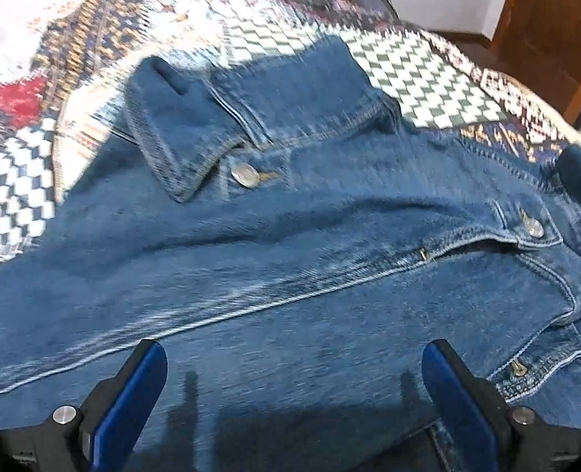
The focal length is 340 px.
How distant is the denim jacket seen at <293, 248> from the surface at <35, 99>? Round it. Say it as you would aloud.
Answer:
forty-three centimetres
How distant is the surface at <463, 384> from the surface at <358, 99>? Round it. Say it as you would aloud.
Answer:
twenty-one centimetres
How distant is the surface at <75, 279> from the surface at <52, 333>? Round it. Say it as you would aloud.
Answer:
four centimetres
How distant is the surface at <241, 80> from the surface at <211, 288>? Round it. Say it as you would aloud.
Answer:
fifteen centimetres
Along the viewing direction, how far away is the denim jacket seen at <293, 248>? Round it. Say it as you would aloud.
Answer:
nineteen centimetres
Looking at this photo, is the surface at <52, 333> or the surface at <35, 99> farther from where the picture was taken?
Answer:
the surface at <35, 99>
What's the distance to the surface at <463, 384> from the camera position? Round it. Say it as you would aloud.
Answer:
eight centimetres
